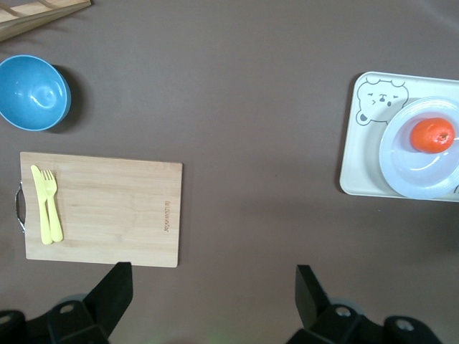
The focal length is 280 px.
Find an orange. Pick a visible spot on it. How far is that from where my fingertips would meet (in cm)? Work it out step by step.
Where the fingertips would meet: at (214, 280), depth ≈ 16.4 cm
Orange: at (432, 135), depth ≈ 55.7 cm
Forward = object depth - fingertip depth = 55.7 - 16.4 = 39.3 cm
Right of the fingertips ≈ 41.6 cm
Down from the fingertips ≈ -14.2 cm
Total distance = √(forward² + right² + down²) = √(39.3² + 41.6² + (-14.2)²) = 59.0 cm
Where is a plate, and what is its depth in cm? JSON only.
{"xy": [401, 168], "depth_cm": 62.4}
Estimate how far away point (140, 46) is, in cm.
54.9
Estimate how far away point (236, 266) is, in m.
0.645
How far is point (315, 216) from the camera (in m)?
0.635
